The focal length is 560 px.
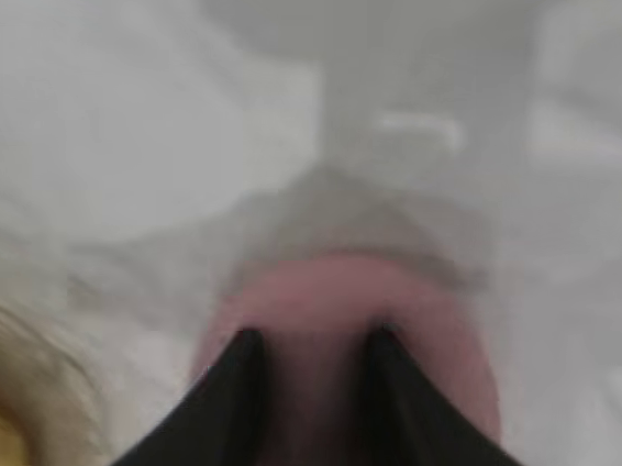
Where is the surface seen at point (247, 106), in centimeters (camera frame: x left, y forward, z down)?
(1.6, 14.7, -3.3)

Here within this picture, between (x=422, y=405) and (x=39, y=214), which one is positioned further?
(x=39, y=214)

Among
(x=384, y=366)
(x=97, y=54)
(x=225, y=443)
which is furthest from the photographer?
(x=97, y=54)

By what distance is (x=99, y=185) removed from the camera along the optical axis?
158 millimetres

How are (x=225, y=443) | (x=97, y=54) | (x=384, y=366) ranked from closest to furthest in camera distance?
1. (x=225, y=443)
2. (x=384, y=366)
3. (x=97, y=54)

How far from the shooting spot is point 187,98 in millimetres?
148

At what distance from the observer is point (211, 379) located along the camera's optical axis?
99 mm

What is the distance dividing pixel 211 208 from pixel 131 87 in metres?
0.038

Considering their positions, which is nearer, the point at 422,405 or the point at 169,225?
the point at 422,405

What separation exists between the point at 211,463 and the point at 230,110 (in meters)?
0.096

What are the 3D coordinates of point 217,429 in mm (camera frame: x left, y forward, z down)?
(14, 84, 29)

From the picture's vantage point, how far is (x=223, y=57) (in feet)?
0.473

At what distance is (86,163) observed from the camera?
156mm

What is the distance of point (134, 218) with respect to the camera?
16.0 cm

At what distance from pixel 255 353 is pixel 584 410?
0.351 ft

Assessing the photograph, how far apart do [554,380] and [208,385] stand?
111 mm

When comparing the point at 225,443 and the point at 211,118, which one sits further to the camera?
the point at 211,118

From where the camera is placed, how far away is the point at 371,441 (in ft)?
0.381

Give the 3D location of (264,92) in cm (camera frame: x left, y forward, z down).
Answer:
(1.2, 14.5, -3.6)

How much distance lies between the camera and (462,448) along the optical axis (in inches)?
3.13

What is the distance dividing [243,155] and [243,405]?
74 millimetres

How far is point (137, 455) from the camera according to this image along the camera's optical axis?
3.03 inches
